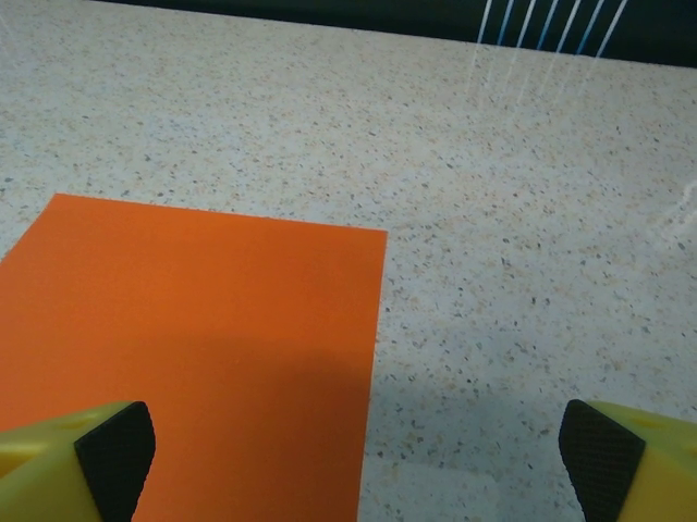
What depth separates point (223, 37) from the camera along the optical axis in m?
0.377

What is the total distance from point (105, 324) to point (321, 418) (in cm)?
10.8

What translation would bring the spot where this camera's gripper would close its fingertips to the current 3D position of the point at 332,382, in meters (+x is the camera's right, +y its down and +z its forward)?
(-0.009, 0.015, 0.086)

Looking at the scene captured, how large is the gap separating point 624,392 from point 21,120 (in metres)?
0.390

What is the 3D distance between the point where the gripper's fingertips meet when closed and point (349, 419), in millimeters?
81

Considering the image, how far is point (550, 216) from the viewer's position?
24.7 cm

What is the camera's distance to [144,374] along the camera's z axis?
178 millimetres

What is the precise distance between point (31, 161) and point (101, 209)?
7.2 cm

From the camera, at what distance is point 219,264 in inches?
8.49

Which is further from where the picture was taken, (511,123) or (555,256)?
(511,123)

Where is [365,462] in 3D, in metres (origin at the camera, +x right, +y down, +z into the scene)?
(0.006, 0.074, 0.159)

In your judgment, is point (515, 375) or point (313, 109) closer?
point (515, 375)

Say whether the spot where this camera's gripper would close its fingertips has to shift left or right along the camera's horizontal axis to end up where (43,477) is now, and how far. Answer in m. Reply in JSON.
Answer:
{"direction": "left", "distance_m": 0.047}

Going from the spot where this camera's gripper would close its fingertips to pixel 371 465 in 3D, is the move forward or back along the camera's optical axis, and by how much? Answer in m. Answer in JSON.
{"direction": "forward", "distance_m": 0.066}

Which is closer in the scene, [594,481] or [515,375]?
[594,481]

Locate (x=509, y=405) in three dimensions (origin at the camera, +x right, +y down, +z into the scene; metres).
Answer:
(0.066, 0.058, 0.176)

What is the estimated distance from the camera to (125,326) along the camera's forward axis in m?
0.191

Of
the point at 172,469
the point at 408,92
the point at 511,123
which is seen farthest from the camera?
the point at 408,92

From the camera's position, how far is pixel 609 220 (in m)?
0.248

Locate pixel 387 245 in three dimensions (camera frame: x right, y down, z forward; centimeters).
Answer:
(2.0, -1.1, 22.8)

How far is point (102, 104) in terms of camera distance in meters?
0.303

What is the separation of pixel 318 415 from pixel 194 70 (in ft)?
0.974

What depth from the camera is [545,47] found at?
1.307ft

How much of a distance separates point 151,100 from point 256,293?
0.195 m

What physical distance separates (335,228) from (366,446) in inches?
4.53

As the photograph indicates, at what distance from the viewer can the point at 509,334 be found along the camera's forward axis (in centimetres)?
19.7

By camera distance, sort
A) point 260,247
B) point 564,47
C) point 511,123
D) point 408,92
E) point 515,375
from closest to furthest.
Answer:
point 515,375 → point 260,247 → point 511,123 → point 408,92 → point 564,47
